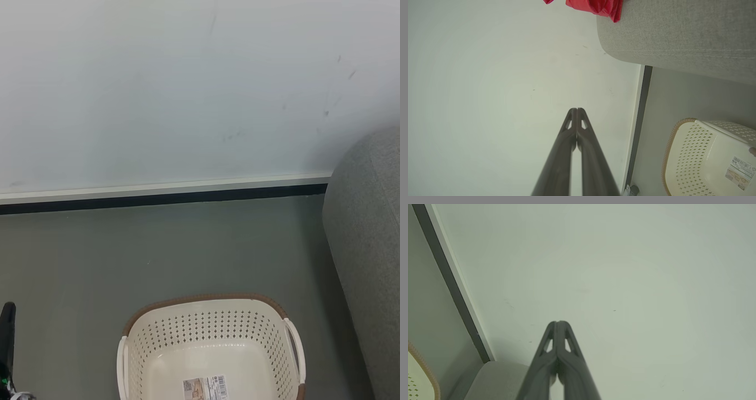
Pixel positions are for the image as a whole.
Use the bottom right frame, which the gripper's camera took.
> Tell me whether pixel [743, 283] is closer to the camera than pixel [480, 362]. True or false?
true
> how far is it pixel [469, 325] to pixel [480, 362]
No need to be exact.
approx 20 cm
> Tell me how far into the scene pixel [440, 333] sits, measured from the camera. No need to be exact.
The camera is 60 cm from pixel [440, 333].
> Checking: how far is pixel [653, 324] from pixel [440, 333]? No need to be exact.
I get 73 cm.
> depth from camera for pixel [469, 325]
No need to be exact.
I'd estimate 68 cm.
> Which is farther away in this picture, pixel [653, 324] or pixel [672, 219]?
That's pixel [653, 324].
